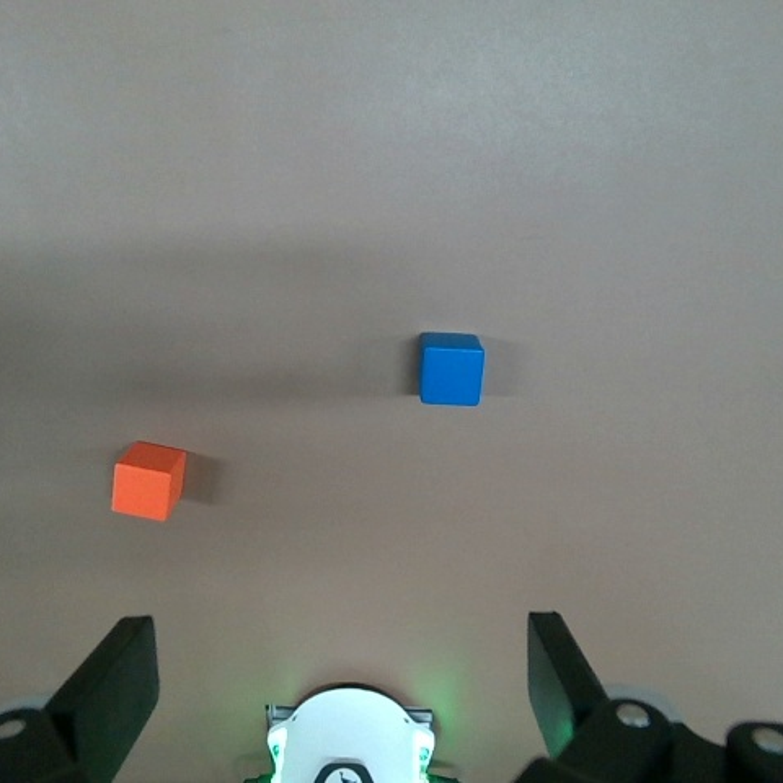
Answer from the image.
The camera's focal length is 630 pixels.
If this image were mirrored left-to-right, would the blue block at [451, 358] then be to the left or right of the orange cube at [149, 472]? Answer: Left.
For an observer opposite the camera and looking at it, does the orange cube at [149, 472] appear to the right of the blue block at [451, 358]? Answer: Yes.
